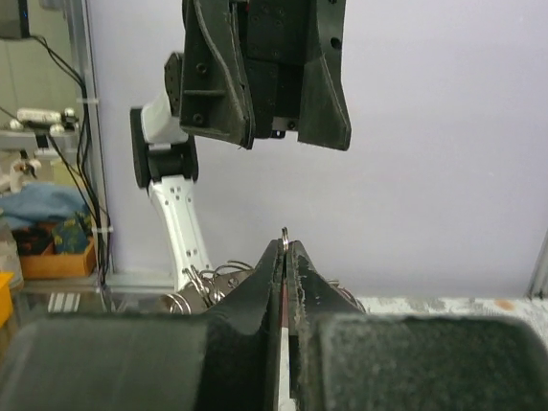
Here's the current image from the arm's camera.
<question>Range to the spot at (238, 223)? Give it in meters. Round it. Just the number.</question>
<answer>0.82</answer>
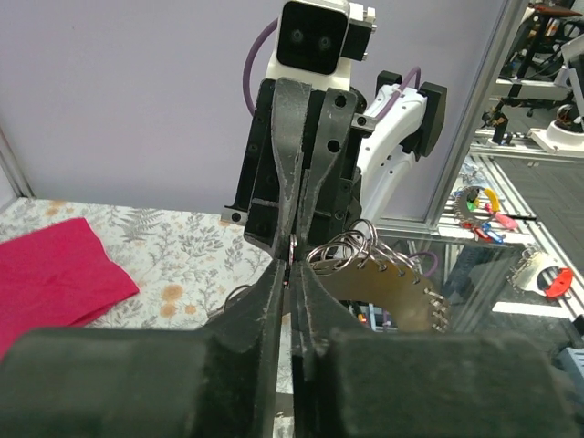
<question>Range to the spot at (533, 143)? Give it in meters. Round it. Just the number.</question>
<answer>1.24</answer>
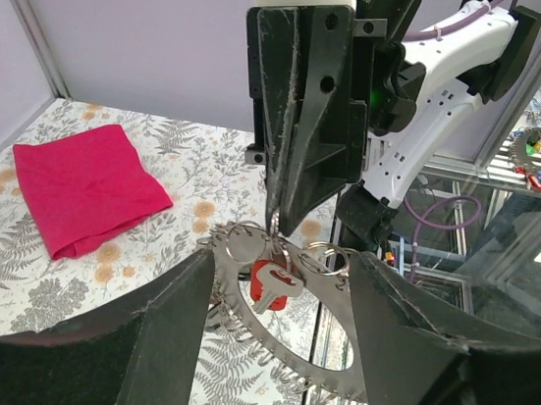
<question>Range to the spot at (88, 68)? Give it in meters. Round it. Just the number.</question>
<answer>0.92</answer>
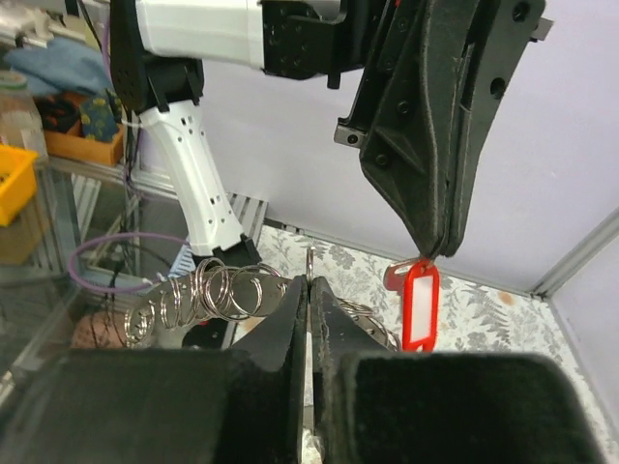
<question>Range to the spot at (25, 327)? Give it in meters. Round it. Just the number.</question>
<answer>0.51</answer>
